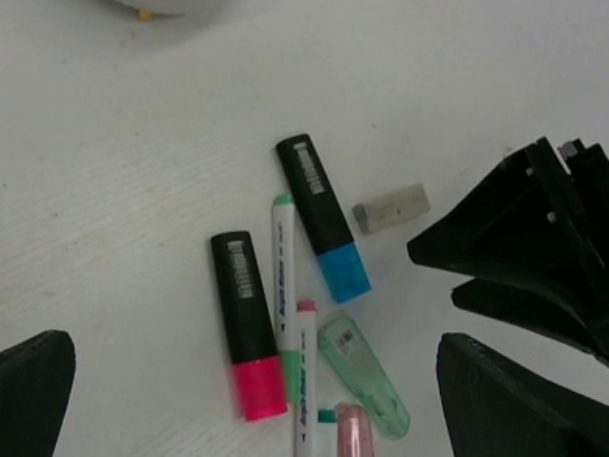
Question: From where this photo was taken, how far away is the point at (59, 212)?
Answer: Roughly 30.6 centimetres.

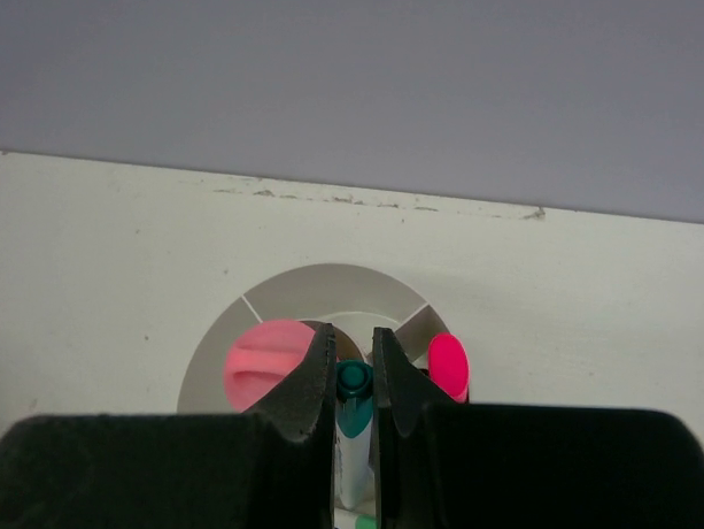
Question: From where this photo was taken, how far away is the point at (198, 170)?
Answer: Roughly 43.4 centimetres.

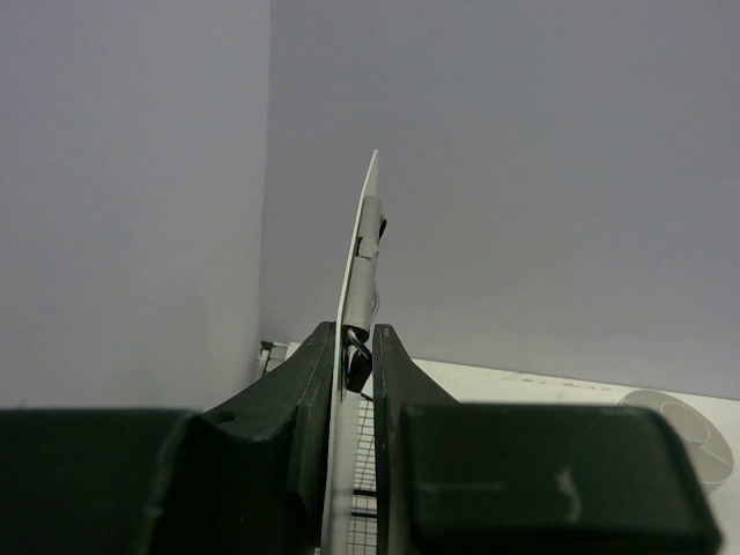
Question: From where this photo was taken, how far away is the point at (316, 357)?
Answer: Roughly 11.1 centimetres.

